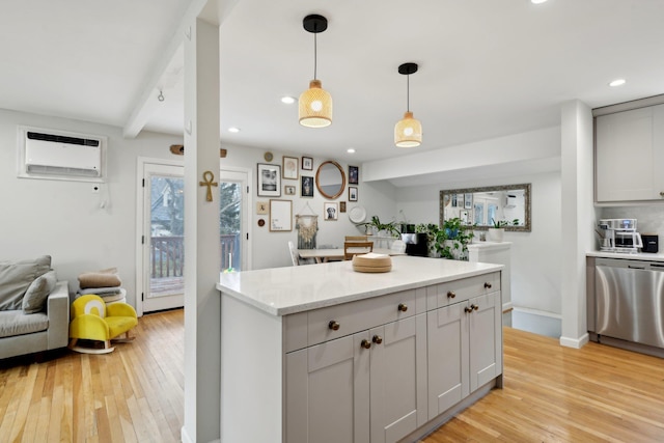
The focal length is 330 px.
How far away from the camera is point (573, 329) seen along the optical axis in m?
3.23

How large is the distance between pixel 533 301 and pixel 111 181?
623cm

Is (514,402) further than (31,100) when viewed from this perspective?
No

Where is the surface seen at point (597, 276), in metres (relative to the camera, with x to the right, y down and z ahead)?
(2.61, 0.54, 3.29)

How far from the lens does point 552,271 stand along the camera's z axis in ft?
16.4

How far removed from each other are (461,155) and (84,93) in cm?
458

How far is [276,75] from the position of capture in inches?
105

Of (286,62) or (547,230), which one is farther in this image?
(547,230)

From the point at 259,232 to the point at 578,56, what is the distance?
4.27 meters

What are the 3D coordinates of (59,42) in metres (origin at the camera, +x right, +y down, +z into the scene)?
(-1.79, -1.18, 2.20)

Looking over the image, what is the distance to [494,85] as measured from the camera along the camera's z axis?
2.86 metres

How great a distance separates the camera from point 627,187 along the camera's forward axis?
10.7ft

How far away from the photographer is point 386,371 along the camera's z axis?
5.39 feet

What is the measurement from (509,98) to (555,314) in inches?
142

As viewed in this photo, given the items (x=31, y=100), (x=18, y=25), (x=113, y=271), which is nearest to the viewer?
(x=18, y=25)

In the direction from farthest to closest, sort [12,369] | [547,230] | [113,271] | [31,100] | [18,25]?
[547,230]
[113,271]
[31,100]
[12,369]
[18,25]

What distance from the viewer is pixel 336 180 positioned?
20.3ft

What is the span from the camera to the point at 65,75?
2691 mm

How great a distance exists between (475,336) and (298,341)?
1395 mm

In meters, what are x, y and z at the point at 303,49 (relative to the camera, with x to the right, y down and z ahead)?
(-0.19, -1.17, 2.26)

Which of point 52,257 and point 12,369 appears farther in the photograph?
point 52,257

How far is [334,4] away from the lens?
180cm

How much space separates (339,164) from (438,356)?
184 inches
